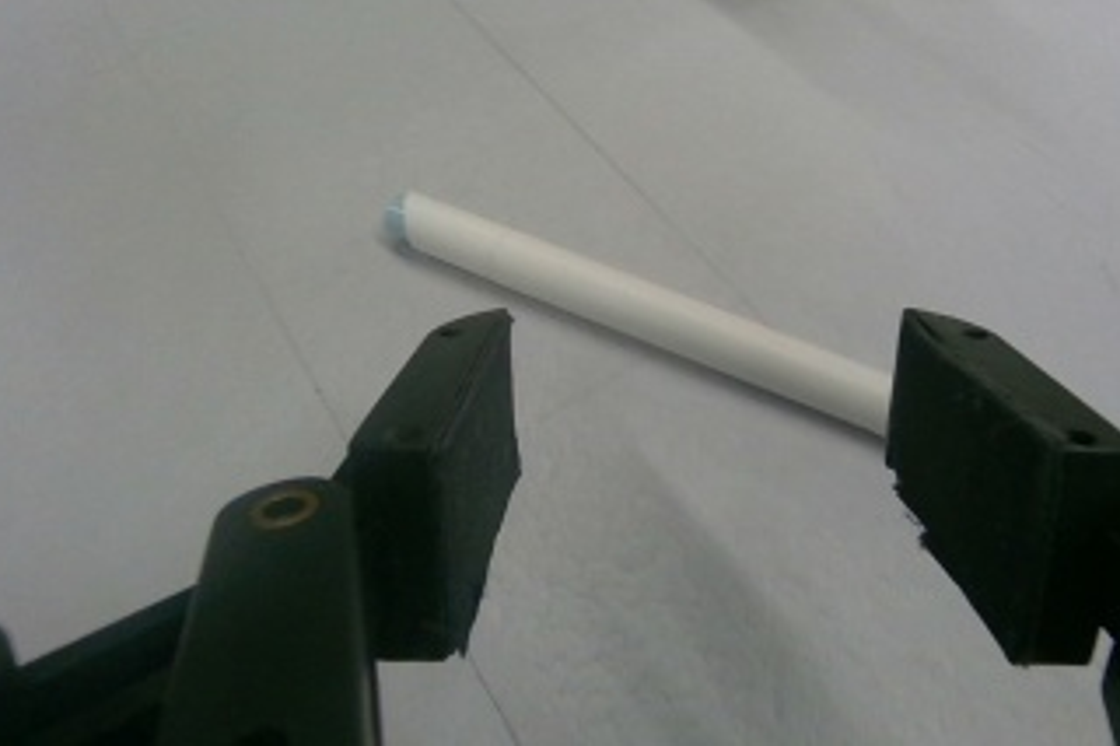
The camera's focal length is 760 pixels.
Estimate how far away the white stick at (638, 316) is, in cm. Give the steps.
Physical size ≈ 1.2 cm
Endpoints: (631, 336), (652, 284)
Size in pixels = √((652 - 631)² + (336 - 284)²) = 56 px
Distance = focal length · physical size / size in pixels = 760 · 1.2 / 56 = 16.3 cm
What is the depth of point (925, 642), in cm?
14.1
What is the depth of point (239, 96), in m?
0.210
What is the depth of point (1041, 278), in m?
0.195
